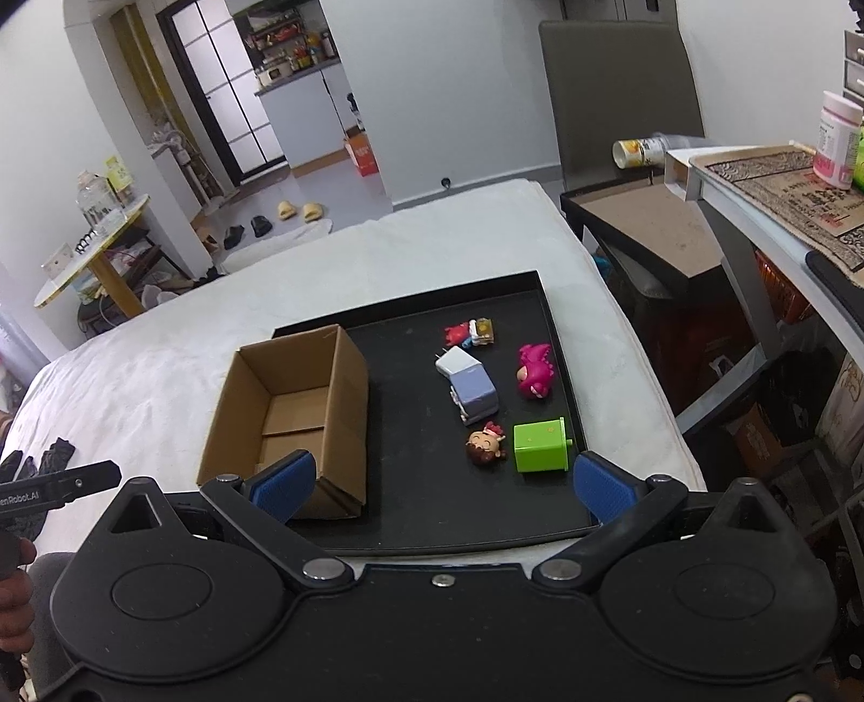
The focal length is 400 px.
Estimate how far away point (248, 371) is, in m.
0.480
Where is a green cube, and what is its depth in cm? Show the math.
Pixel: (540, 446)
Edge pixels: (541, 421), (544, 472)
Span in the image = √((544 − 541)² + (472 − 421)²) = 51 px
Physical span ≈ 4.8 cm
Distance = focal length × physical span ÷ span in the image = 400 × 4.8 ÷ 51 = 37.6 cm
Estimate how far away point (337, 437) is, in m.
0.371
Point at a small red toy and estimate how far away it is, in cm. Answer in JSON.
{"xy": [463, 332], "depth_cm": 50.3}
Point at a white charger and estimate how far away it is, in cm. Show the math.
Pixel: (452, 360)
Edge pixels: (436, 369), (469, 354)
Span in the image = √((469 − 436)² + (369 − 354)²) = 36 px
Physical span ≈ 4.3 cm
Distance = focal length × physical span ÷ span in the image = 400 × 4.3 ÷ 36 = 47.8 cm
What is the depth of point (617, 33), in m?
0.620
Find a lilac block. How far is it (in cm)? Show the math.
Pixel: (474, 386)
Edge pixels: (463, 369), (484, 418)
Span in the image = √((484 − 463)² + (418 − 369)²) = 53 px
Physical span ≈ 5.7 cm
Distance = focal length × physical span ÷ span in the image = 400 × 5.7 ÷ 53 = 43.0 cm
